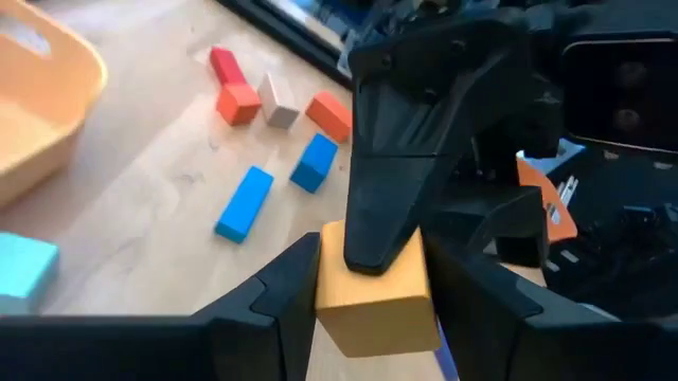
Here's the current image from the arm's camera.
<question>Which is nearer to the camera, would you say: point (x=270, y=182) or point (x=29, y=150)? Reply in plain English.</question>
<answer>Point (x=29, y=150) is closer to the camera.</answer>
<question>How far into the scene is point (x=439, y=296), counting from the camera? Reply in plain English.</question>
<answer>It's about 0.094m away.</answer>
<question>Is it the case that point (x=578, y=301) is closer to the camera than point (x=416, y=58)?</question>
<answer>Nope.</answer>
<question>Point (x=286, y=306): more than 0.1m from the lens or not?</question>
<answer>Nope.</answer>
<question>How far into the scene is point (x=428, y=128), counting from the camera? Reply in plain English.</question>
<answer>0.104m, roughly.</answer>
